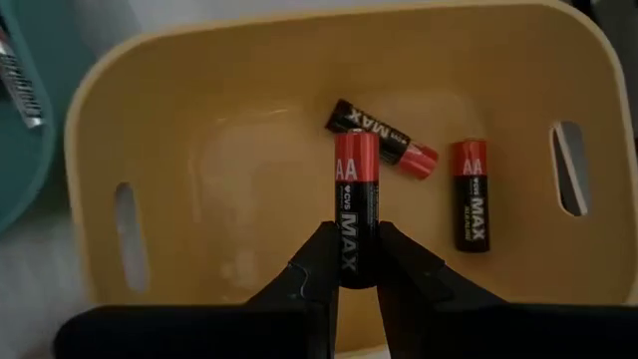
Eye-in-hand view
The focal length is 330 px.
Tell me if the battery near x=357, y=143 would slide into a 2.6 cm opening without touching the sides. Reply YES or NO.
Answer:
YES.
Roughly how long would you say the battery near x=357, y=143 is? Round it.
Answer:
5 cm.
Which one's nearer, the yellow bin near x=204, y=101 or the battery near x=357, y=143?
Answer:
The battery.
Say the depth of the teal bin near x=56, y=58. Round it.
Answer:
10 cm.
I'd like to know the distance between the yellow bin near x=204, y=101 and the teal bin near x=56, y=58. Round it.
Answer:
5 cm.
